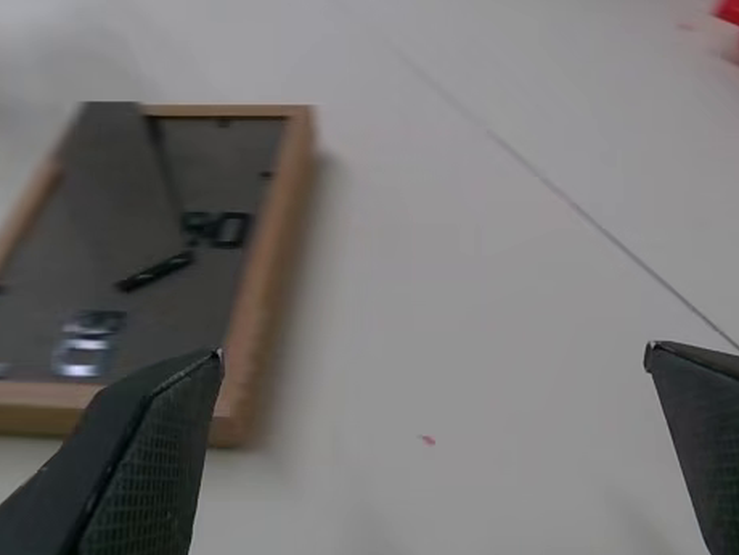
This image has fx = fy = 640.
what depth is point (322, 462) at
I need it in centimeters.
About 19.3 cm.
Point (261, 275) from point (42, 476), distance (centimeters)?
About 15.4 cm.
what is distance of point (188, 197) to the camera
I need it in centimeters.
About 24.5 cm.
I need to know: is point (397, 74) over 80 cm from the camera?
No.
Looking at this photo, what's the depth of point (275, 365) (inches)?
About 8.6 in.
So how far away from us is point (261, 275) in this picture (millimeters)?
About 216 mm.
